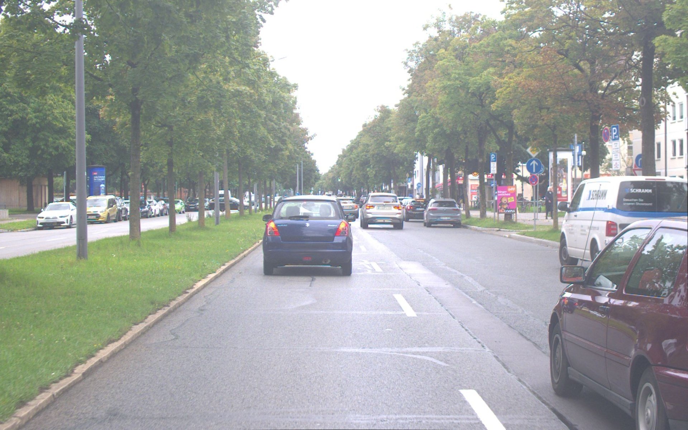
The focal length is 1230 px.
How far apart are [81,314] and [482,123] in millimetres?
50348

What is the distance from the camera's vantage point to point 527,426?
8.23 m

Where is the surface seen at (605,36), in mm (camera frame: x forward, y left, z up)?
(30416, -6526, 4280)

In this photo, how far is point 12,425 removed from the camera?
749cm

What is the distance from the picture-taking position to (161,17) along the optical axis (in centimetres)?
1685

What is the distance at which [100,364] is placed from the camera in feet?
33.7

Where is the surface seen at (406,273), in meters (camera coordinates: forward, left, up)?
(24.04, -1.27, -1.23)

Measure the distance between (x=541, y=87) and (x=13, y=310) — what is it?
24043mm

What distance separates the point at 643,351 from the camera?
6.96 m

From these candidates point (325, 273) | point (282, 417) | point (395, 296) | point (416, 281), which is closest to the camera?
point (282, 417)

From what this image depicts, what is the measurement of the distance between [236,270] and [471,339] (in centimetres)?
1121

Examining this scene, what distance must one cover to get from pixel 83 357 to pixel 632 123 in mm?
30016

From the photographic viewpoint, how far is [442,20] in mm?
76725

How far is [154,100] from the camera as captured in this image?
27192mm

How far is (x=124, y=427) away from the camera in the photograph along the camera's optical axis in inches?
316

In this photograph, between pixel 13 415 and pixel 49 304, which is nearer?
pixel 13 415

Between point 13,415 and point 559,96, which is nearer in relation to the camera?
point 13,415

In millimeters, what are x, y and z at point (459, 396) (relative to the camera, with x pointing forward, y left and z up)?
(9424, -904, -1413)

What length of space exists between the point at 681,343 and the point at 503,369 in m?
4.52

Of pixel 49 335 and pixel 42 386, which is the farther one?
pixel 49 335

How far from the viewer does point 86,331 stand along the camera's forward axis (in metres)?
11.6

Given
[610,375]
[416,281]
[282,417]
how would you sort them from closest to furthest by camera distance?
1. [610,375]
2. [282,417]
3. [416,281]

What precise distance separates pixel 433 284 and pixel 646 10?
496 inches
